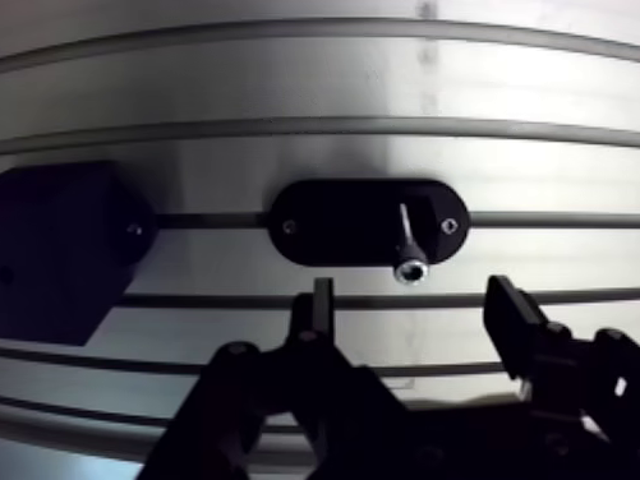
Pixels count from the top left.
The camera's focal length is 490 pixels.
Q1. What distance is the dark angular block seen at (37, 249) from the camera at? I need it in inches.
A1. Close to 7.6 in.

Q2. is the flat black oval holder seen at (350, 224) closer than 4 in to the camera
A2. Nope

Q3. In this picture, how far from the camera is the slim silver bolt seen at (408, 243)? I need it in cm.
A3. Close to 21.9 cm.

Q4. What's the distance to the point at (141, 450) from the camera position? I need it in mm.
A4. It's 324 mm away.

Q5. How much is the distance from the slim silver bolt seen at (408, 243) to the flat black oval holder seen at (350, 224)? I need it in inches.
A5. Just about 1.5 in.

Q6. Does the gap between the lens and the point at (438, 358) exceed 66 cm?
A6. Nope

